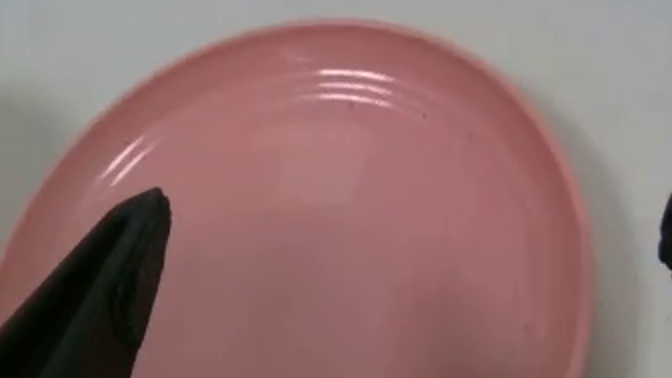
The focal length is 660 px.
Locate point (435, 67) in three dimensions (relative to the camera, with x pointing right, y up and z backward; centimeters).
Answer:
(2.8, 3.4, -18.5)

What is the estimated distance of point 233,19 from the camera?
25.5 cm

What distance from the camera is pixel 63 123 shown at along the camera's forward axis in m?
0.256

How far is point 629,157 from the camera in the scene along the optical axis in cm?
17.4

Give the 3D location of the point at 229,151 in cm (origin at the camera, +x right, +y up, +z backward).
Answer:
(-3.4, 1.2, -21.0)

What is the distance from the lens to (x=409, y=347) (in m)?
0.167

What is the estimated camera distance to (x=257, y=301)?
19.1 cm

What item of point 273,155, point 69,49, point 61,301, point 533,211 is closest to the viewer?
point 61,301

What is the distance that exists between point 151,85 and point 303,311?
0.292ft

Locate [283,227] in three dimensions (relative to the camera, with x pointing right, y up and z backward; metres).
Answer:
(-0.016, -0.012, -0.198)

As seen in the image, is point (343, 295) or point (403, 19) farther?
point (403, 19)

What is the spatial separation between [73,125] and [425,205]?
0.147 meters

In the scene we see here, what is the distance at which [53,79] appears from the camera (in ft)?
0.890

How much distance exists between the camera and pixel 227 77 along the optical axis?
0.211 m

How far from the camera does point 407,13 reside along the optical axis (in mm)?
227

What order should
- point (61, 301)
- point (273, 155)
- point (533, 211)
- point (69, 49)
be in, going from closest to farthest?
point (61, 301) < point (533, 211) < point (273, 155) < point (69, 49)

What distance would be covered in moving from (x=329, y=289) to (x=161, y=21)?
0.470 ft

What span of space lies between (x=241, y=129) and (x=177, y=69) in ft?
0.095

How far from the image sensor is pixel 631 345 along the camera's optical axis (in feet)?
0.490

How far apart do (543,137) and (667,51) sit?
5.9 cm

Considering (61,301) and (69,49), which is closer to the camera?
(61,301)

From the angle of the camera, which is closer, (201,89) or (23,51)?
(201,89)

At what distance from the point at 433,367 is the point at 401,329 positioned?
14 millimetres
